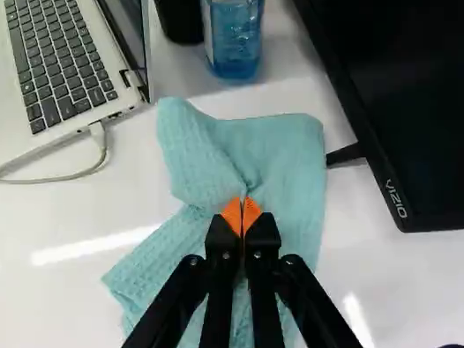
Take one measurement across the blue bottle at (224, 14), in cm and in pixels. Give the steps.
True size: about 6.3 cm
Edge pixels: (202, 14), (262, 14)
Size in the image = 262 - 202 = 60 px
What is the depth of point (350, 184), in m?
0.233
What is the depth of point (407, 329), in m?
0.188
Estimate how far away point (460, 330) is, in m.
0.187
